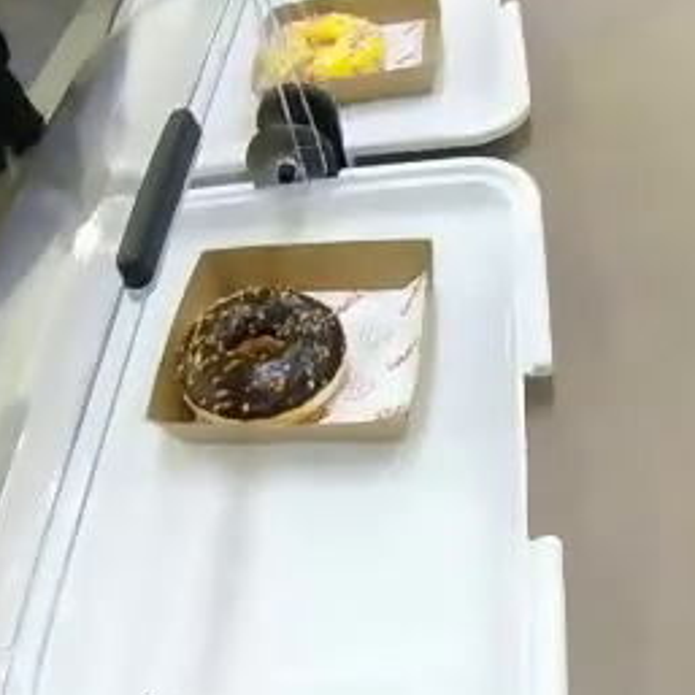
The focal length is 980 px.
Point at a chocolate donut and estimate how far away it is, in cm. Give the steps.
Location: (263, 352)
Edges: (182, 354), (344, 354)
Apparent span = 344 − 182 = 162 px
True span ≈ 8.8 cm
Depth = focal length × true span / apparent span = 980 × 8.8 / 162 = 53.2 cm
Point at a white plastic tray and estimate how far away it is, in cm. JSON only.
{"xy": [336, 609], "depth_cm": 44.4}
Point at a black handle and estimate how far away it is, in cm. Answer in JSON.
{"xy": [179, 141], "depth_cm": 36.3}
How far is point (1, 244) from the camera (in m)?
0.395
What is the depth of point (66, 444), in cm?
29.9
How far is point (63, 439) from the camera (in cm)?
30.0
